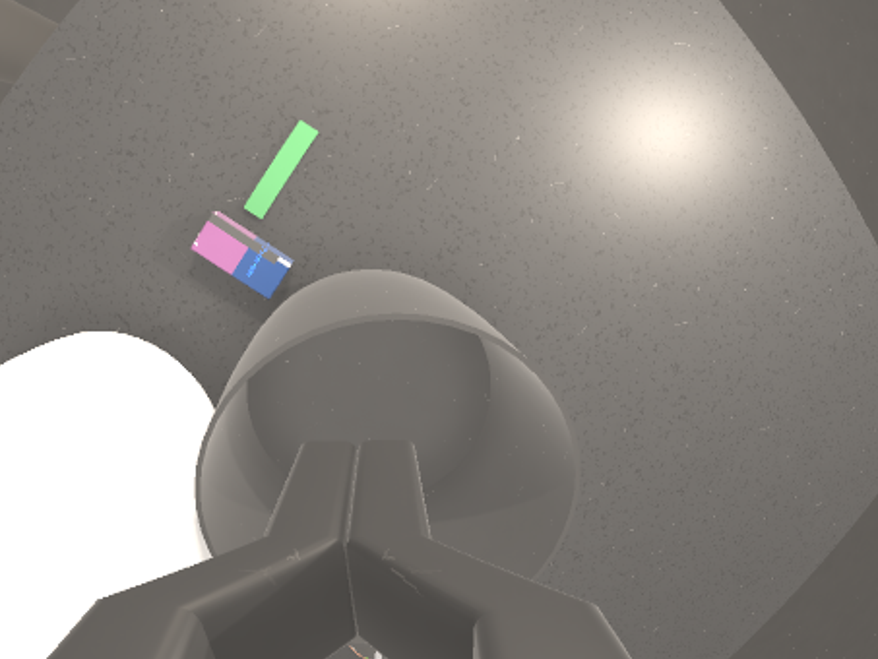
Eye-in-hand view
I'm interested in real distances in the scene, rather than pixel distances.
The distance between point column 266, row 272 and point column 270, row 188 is 6.1cm.
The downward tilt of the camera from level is 72°.
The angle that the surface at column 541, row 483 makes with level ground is 90°.
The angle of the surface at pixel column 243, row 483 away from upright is 2°.
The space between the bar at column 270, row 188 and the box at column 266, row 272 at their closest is 1.3cm.
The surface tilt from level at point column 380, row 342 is 0°.
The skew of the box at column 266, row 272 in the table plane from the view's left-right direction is 36°.
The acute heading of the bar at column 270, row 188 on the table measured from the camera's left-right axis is 55°.
